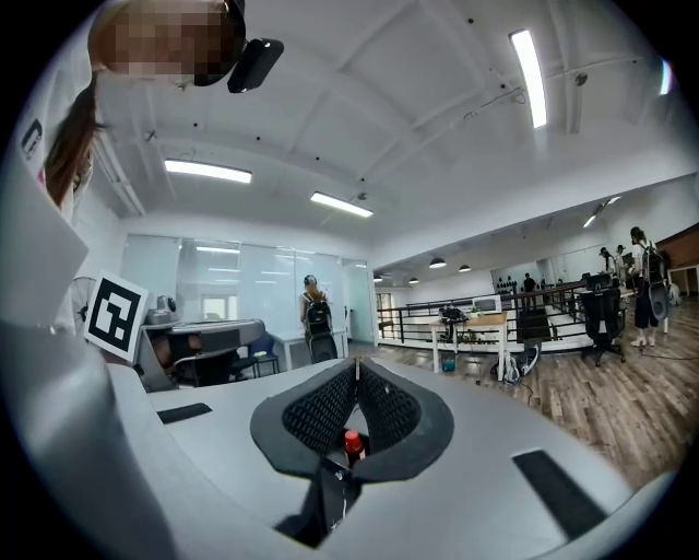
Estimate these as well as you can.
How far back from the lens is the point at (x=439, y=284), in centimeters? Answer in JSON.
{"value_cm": 544.3}
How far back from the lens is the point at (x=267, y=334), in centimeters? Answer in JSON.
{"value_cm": 254.2}
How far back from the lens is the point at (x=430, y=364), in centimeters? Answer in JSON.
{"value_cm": 246.8}
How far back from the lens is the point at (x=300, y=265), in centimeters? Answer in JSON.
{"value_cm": 330.4}
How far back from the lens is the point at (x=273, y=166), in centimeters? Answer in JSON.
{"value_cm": 240.7}
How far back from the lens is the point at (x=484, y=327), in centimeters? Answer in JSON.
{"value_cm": 165.3}
